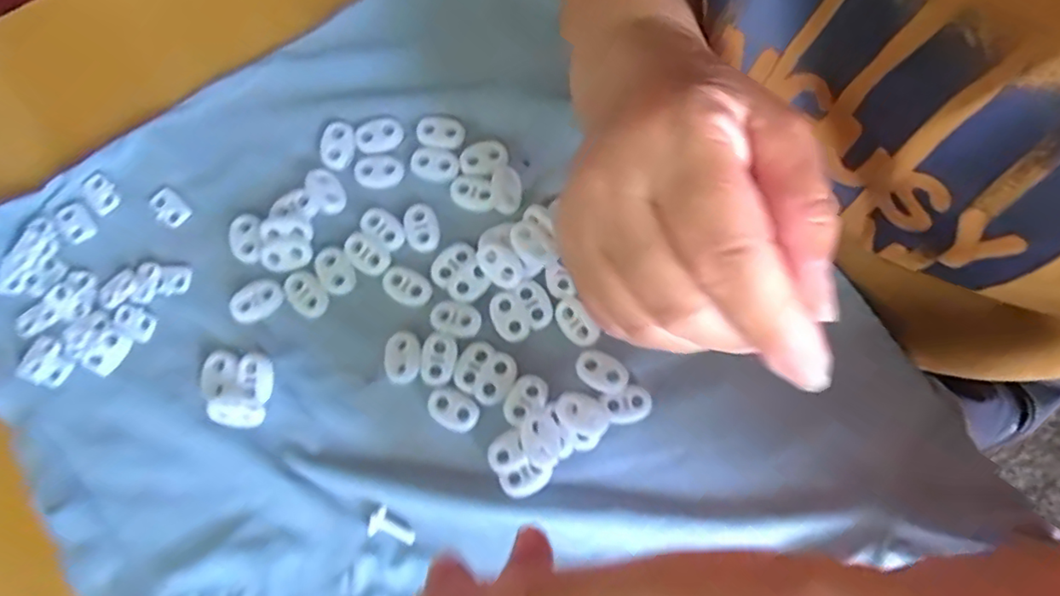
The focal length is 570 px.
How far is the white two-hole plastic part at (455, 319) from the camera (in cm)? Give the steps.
Edges: (429, 319), (481, 319)
Actual size ≈ 2.2 cm
Size in pixels = 481 - 429 = 52 px
Distance from the camera = focal length * actual size / size in pixels = 570 * 2.2 / 52 = 24.1 cm
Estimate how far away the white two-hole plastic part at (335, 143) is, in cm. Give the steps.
Edges: (337, 121), (337, 170)
Actual size ≈ 2.3 cm
Size in pixels = 170 - 121 = 49 px
Distance from the camera = focal length * actual size / size in pixels = 570 * 2.3 / 49 = 26.8 cm
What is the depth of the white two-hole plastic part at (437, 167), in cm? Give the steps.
Edges: (409, 164), (458, 164)
Actual size ≈ 2.2 cm
Size in pixels = 458 - 409 = 49 px
Distance from the camera = focal length * actual size / size in pixels = 570 * 2.2 / 49 = 25.6 cm
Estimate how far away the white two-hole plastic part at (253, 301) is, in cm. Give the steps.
Edges: (231, 314), (281, 287)
Actual size ≈ 2.5 cm
Size in pixels = sqrt((281 - 231)^2 + (314 - 287)^2) = 57 px
Distance from the camera = focal length * actual size / size in pixels = 570 * 2.5 / 57 = 25.0 cm
